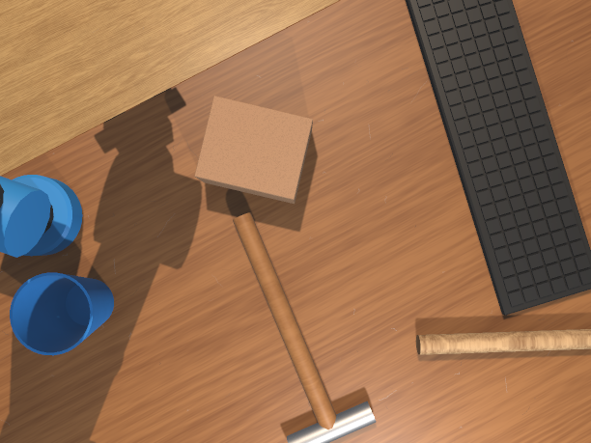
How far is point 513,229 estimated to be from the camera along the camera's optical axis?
617 mm

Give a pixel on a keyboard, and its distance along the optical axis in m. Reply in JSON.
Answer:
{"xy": [502, 143], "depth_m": 0.618}

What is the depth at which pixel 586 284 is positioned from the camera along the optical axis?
2.009 ft

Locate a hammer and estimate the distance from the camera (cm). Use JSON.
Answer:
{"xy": [567, 340], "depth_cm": 59.8}

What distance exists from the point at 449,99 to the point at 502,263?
0.22m

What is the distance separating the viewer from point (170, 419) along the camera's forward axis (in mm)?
625

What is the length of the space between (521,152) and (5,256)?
2.203ft

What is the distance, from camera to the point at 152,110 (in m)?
0.64

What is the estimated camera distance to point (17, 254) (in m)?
0.53

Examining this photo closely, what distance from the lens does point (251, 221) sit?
61.4cm

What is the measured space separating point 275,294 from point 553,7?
52.4 cm

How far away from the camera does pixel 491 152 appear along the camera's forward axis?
24.34 inches

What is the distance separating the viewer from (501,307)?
2.028 ft

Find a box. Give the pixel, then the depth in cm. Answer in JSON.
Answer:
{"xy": [254, 150], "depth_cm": 57.5}

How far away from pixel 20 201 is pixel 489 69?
565 mm

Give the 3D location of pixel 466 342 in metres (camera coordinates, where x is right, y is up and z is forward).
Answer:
(0.212, -0.149, 0.600)

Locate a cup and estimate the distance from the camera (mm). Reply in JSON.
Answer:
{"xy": [59, 312], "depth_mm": 614}

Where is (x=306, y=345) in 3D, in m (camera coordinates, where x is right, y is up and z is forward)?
(0.014, -0.155, 0.613)
